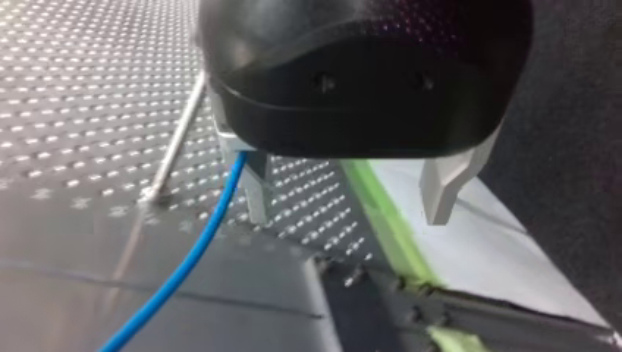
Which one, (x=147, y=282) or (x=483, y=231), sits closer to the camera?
(x=147, y=282)

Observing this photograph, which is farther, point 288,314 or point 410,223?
point 410,223

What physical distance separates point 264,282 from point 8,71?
0.802ft

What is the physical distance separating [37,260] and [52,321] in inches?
1.43

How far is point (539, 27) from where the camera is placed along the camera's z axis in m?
0.78

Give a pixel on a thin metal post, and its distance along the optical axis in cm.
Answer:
(178,137), 27.0 cm

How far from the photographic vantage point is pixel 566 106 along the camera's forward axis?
712 millimetres

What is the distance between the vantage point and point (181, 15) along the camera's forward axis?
0.65 metres

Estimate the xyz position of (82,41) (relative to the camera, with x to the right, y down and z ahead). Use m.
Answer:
(-0.220, -0.140, 0.422)

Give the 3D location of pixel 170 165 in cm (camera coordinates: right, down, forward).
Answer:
(-9.1, -1.6, 28.0)

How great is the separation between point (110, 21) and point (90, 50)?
10.3cm

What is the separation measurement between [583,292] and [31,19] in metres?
0.68

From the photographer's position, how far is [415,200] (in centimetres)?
51.2

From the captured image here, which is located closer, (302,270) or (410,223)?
(302,270)

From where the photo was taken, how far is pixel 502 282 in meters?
0.46

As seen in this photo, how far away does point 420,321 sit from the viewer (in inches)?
12.67

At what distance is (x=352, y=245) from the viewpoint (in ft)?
1.19

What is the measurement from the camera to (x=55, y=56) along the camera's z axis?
14.71 inches
